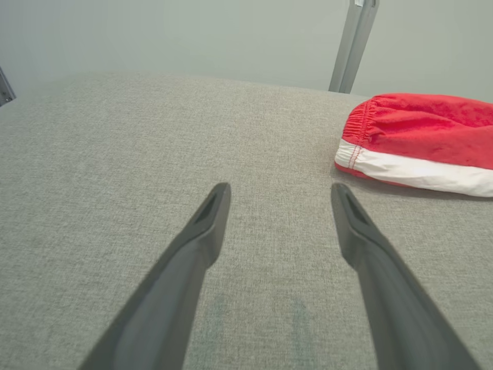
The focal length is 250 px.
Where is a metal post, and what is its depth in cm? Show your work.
Location: (352, 36)
Opposite edges: (340, 42), (365, 48)
Size in the image = sqrt((365 - 340)^2 + (48 - 42)^2) = 26 px
True size ≈ 6.9 cm
Distance = focal length * true size / size in the image = 250 * 6.9 / 26 = 66.3 cm
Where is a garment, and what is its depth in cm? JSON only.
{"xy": [443, 143], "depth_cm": 21.4}
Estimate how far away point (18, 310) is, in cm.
13.0
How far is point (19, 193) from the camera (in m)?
0.18
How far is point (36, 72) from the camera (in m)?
0.70
